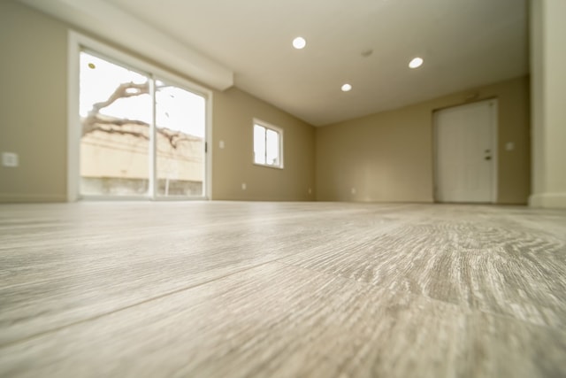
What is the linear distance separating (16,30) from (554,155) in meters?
4.49

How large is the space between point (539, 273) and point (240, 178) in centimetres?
412

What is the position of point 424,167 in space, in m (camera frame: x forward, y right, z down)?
(4.68, 2.81, -0.42)

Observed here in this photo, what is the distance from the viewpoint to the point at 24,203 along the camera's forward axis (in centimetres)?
208

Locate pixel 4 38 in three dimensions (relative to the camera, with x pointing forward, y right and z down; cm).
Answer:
(209, -247, -133)

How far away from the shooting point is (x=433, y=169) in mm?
4613

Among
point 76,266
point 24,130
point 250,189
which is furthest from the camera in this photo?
point 250,189

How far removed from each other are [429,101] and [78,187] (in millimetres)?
5755

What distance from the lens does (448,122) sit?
457 cm

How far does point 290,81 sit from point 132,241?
4.12 metres

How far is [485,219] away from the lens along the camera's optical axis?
807 mm

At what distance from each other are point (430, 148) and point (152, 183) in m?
4.90

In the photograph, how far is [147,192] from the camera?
310cm

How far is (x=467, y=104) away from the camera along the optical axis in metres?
4.33

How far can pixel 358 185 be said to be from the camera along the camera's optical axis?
557 cm

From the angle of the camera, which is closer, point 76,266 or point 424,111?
point 76,266

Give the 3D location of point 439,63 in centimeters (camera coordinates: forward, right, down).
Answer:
(345, 229, -184)

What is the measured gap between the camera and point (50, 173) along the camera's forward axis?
89.3 inches

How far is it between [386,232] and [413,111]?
531 centimetres

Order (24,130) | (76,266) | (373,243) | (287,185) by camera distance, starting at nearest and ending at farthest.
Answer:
(76,266) → (373,243) → (24,130) → (287,185)

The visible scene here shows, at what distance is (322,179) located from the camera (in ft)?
20.3

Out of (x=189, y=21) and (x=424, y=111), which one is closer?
(x=189, y=21)

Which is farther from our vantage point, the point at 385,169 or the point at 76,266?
the point at 385,169
